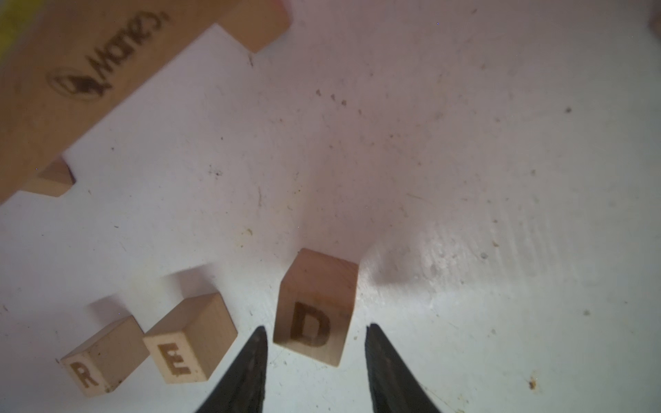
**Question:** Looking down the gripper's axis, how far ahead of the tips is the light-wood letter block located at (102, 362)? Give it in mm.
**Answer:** 26 mm

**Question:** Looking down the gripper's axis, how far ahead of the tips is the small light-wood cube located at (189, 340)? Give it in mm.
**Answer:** 13 mm

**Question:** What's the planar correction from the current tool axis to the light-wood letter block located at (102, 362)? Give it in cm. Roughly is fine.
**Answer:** left: 14 cm, down: 6 cm

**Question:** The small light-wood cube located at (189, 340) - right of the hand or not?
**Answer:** no

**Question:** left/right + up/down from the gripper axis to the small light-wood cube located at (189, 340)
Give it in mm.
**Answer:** left: 67 mm, down: 21 mm

